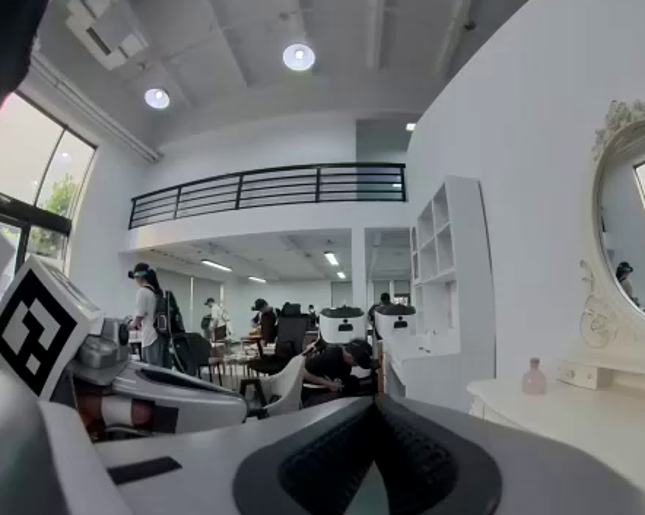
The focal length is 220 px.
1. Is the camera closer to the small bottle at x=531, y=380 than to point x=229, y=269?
yes
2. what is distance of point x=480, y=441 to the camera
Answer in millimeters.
Looks like 43mm.
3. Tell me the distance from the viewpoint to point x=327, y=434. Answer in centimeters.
Point x=327, y=434 sits about 6.4cm away.
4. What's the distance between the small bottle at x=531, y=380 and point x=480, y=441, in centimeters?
69.2cm
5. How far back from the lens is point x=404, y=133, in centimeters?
Approximately 428.7cm.
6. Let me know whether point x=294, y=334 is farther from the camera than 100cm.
yes
